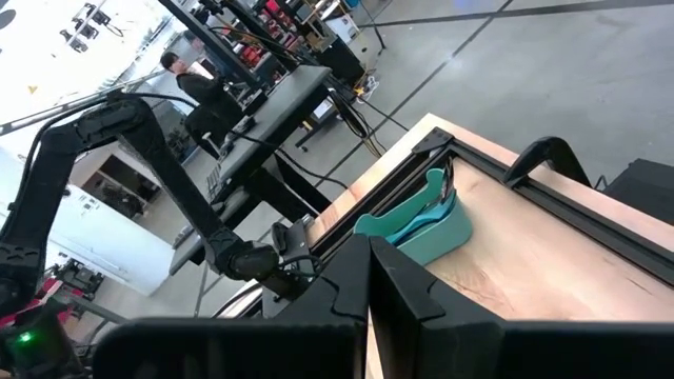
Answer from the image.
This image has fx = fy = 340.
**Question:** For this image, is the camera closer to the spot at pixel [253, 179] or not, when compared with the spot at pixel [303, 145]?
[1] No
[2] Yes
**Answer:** [2]

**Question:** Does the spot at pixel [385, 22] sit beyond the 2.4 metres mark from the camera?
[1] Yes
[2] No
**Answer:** [1]

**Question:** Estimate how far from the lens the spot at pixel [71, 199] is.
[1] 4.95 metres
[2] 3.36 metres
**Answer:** [2]

